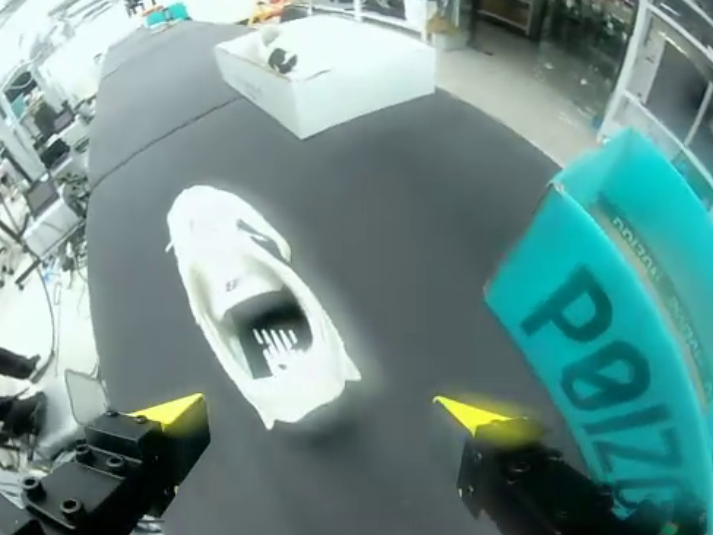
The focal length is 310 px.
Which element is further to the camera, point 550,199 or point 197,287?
point 197,287

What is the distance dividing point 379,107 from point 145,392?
1.727ft

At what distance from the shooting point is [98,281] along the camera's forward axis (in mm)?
315

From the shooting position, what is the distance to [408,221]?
346 mm

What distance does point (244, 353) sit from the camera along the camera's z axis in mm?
223

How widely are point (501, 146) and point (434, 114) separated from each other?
0.125 meters

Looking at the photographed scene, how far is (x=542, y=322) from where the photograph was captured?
0.732 ft

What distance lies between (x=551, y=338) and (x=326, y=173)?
32.1 centimetres

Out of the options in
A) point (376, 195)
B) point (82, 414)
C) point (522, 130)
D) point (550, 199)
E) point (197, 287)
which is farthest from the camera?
point (522, 130)

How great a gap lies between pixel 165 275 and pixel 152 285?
2.1 cm

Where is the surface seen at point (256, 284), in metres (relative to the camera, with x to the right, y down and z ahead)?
(-0.074, 0.012, 0.221)

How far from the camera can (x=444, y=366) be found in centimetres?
26.1

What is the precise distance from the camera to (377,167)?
1.295ft

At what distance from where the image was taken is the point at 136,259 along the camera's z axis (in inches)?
12.99

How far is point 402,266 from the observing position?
31.5cm

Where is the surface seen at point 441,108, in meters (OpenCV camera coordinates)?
(0.156, -0.280, 0.481)

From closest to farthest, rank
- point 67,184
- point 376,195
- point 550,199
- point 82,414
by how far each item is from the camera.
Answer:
point 550,199 → point 376,195 → point 82,414 → point 67,184

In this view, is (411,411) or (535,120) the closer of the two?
(411,411)

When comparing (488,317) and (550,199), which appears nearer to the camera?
(550,199)

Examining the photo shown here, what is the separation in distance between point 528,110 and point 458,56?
3.527 ft

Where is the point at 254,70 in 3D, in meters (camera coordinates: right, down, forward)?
(-0.156, -0.327, 0.413)

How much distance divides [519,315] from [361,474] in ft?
0.637

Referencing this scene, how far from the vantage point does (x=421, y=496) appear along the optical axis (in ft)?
0.661
